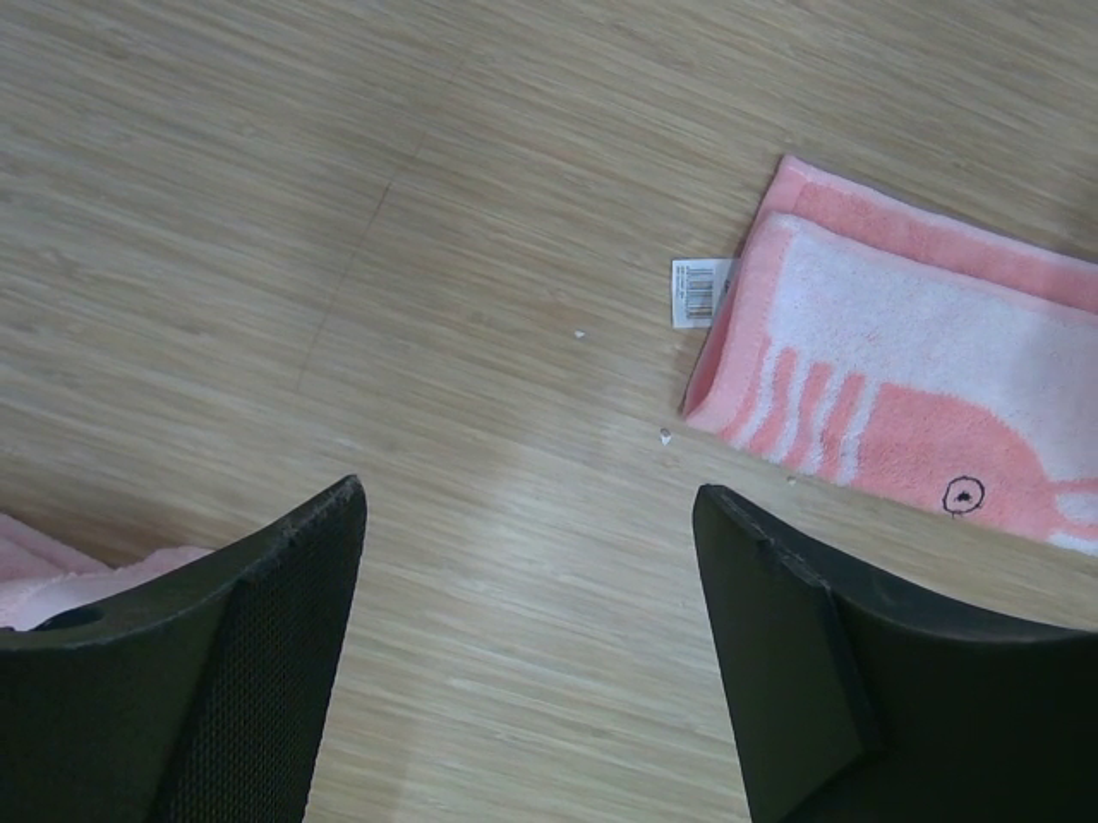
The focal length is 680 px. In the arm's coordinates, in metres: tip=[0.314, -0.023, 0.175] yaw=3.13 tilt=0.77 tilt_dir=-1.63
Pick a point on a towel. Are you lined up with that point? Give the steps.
Towel: at (920, 384)
Where the gripper would land if it went straight down: (520, 416)
Error right in the picture ≈ 0.182 m
Error up in the picture ≈ 0.015 m
Picture right, in the arm's axes = (cos(yaw), sin(yaw)) = (cos(3.13), sin(3.13)) = (-1.000, 0.012)
Picture up, in the arm's axes = (-sin(yaw), cos(yaw)) = (-0.012, -1.000)
Move = error right * picture right + error up * picture up = 0.182 * (-1.000, 0.012) + 0.015 * (-0.012, -1.000) = (-0.182, -0.013) m
Target = tip + move = (0.314, -0.023) + (-0.182, -0.013) = (0.132, -0.036) m
Length of the move = sqrt((-0.182)^2 + (-0.013)^2) = 0.182 m
Lined up (within 0.02 m)? 0.182 >= 0.02, so no
